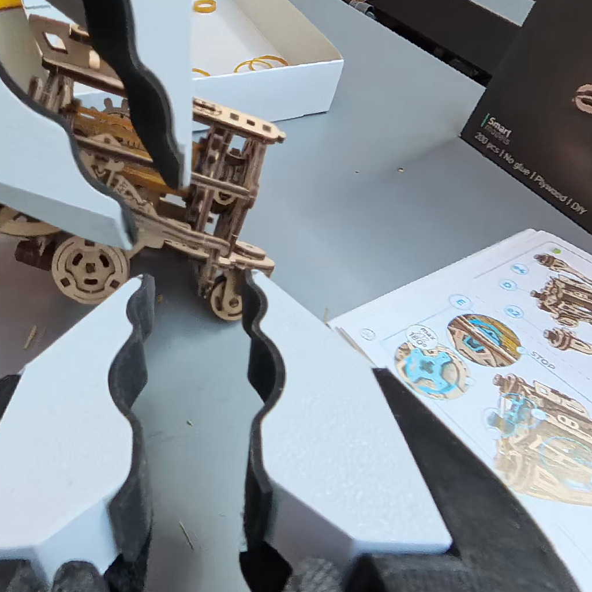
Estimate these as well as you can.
Prompt: Could you work out the distance between pixel 457,332 and pixel 299,199 (cm)? Number only.
Response: 10.5

Prompt: Taking depth into account, what's the distance between pixel 341,461 and pixel 520,229 (cm)? Number only.
Response: 24.2

Prompt: how far pixel 18,437 from pixel 75,472
In cm, please. Number only.
Response: 1.4

Prompt: which one is more distant pixel 299,199 or pixel 364,139
Response: pixel 364,139

Prompt: Is it the case that pixel 457,332 lies farther from the camera than pixel 520,229? (yes/no)
Response: No.

